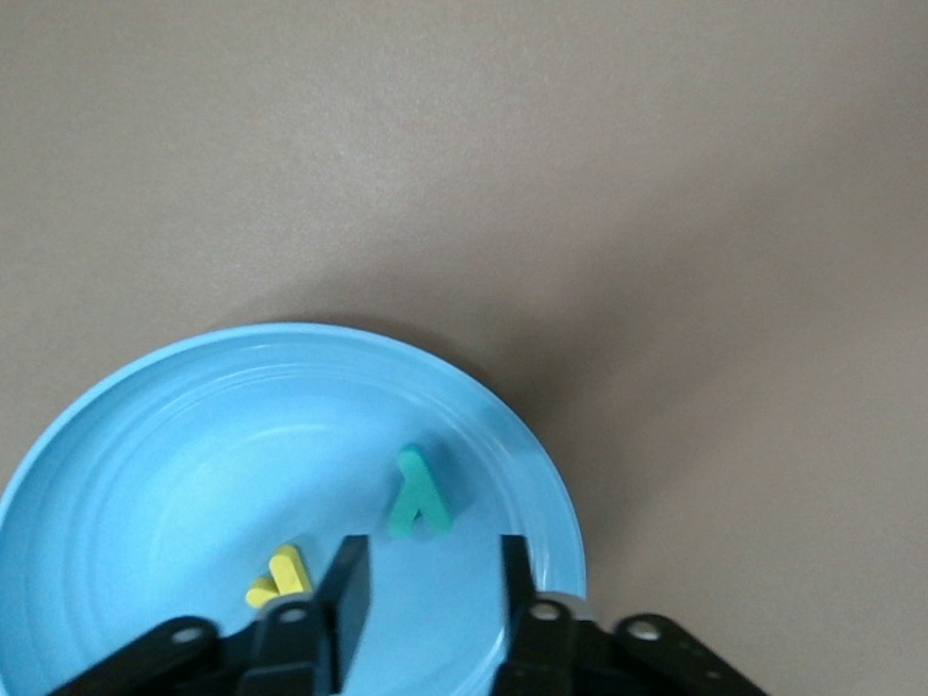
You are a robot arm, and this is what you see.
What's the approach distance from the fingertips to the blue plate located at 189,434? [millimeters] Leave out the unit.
33
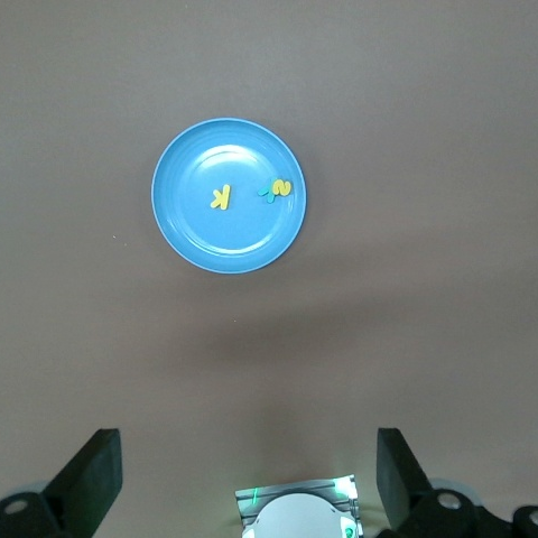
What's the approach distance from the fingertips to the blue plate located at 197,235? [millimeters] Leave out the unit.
430
